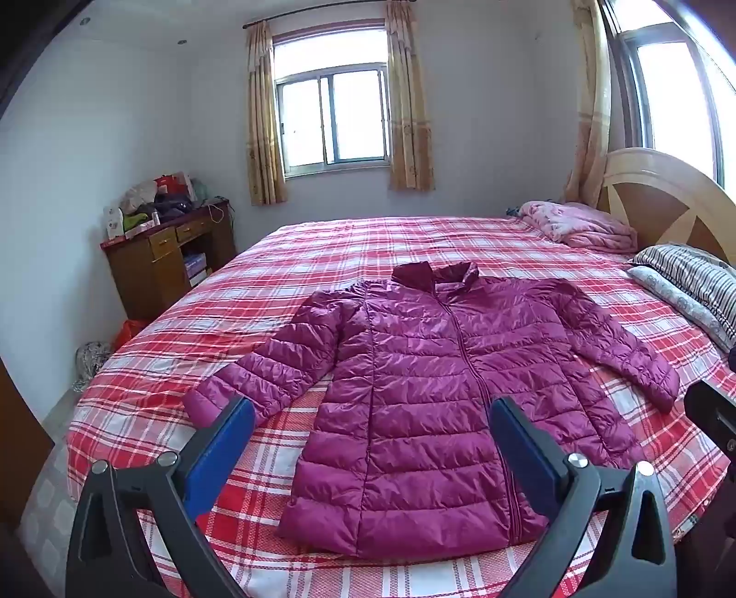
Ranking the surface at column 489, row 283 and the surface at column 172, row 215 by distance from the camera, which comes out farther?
the surface at column 172, row 215

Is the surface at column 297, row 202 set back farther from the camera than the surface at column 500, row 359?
yep

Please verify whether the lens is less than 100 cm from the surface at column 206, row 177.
nope

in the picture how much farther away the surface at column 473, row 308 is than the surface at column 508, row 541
about 34.2 cm

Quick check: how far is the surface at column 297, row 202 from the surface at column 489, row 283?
about 209.9 cm

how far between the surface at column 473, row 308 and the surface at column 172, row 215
about 204.4 cm

